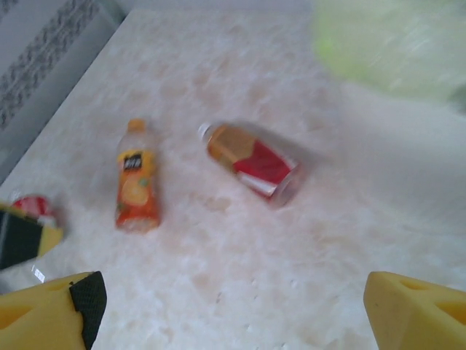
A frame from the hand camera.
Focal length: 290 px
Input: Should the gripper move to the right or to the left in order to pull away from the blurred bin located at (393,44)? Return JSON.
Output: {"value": "left"}
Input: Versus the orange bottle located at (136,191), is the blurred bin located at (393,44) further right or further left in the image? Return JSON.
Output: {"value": "right"}
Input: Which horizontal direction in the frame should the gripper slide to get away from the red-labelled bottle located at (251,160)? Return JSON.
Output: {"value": "left"}
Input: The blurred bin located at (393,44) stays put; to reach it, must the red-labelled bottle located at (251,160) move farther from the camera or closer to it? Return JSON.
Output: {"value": "closer"}
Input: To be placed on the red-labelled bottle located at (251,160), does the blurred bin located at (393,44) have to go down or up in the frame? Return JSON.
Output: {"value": "down"}
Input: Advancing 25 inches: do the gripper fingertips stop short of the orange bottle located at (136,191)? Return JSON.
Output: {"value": false}
